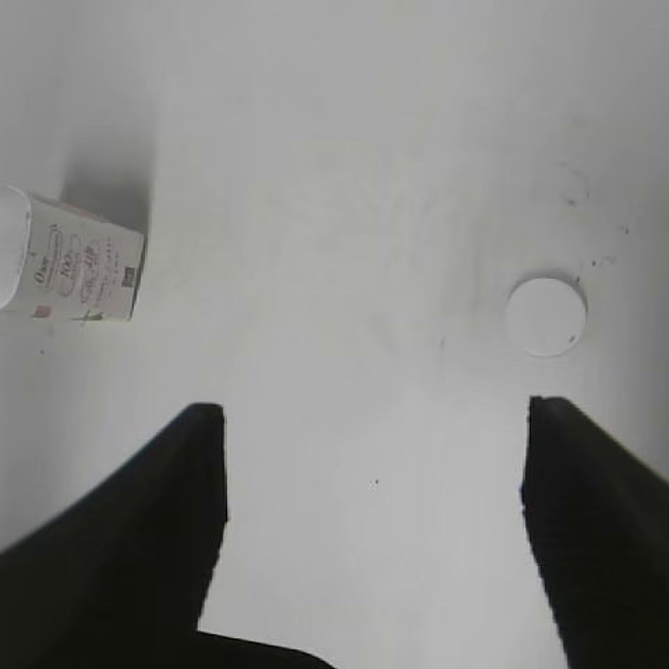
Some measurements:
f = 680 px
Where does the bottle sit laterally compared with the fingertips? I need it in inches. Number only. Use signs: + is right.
-6.1
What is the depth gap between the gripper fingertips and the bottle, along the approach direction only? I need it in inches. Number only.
7.6
